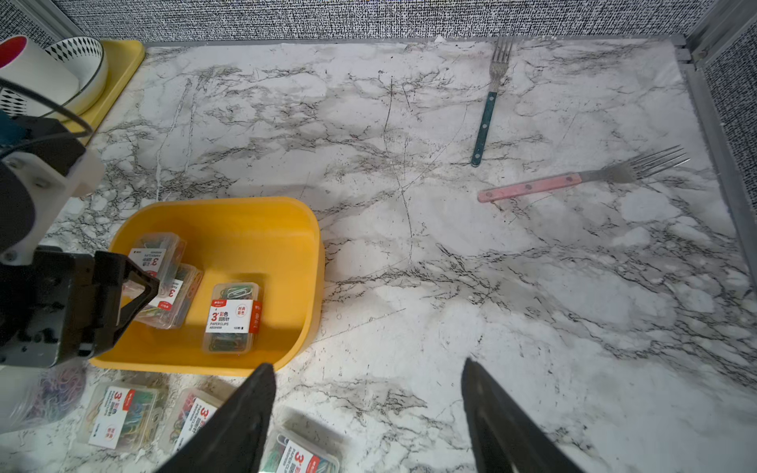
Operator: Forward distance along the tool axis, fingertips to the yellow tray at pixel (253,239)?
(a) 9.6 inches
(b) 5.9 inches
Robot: a
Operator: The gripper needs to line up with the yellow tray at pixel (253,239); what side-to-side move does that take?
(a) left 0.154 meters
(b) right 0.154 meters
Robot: a
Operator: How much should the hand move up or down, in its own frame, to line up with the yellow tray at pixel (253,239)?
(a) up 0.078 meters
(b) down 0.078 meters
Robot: b
